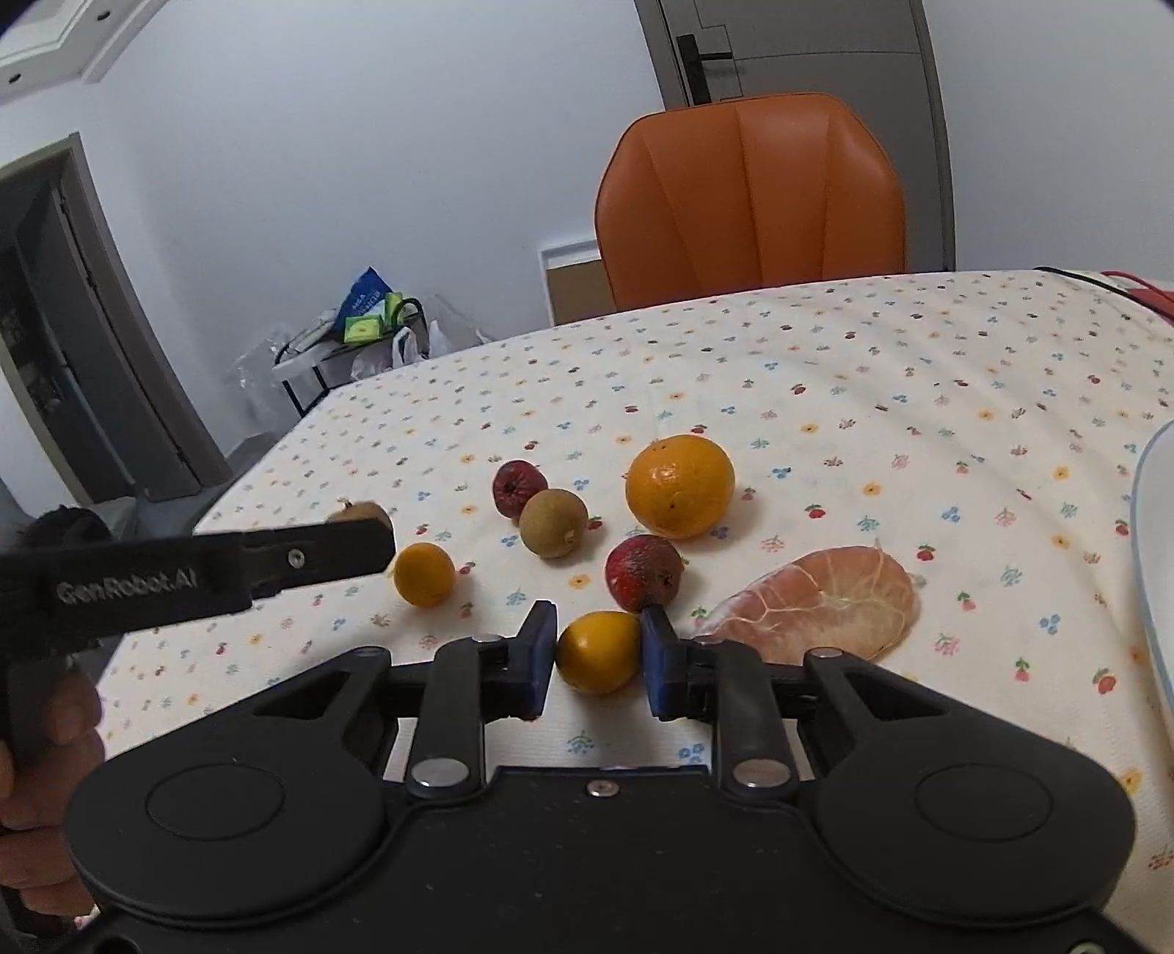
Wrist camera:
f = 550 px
If the peeled pomelo segment started tipping sideways toward the brown round fruit at (555,523), which side of the peeled pomelo segment, left or right as the camera sees it, would need a brace?
left
Sliding the peeled pomelo segment straight sideways in the image until it meets the small orange fruit at (424,574), which direction would it travel: right or left?
left
If the small orange fruit at (424,574) were moved to exactly where the small yellow-orange fruit at (599,652) is, would it look bigger in the photo?
yes
Would the camera flash's light be stronger by the time it reached the brown round fruit at (555,523) than at the small yellow-orange fruit at (599,652)?
no
